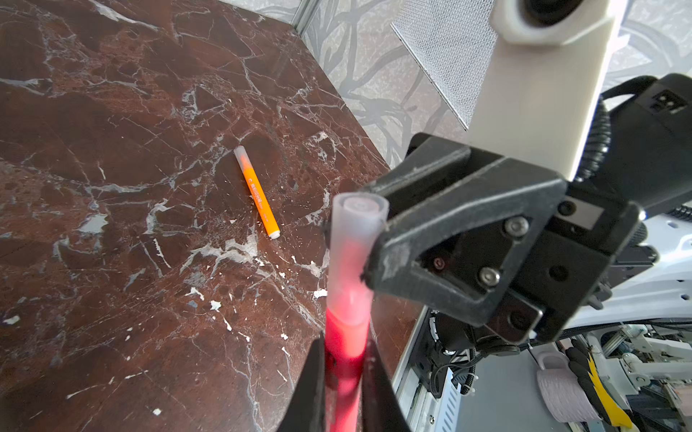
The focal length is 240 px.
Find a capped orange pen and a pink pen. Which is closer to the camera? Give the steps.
Capped orange pen: at (257, 194), depth ≈ 32.6 cm
Pink pen: at (346, 333), depth ≈ 7.3 cm
Comparison: 7.3 < 32.6
Closer: pink pen
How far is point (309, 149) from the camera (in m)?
0.465
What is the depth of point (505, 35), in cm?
9.5
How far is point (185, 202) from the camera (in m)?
0.275
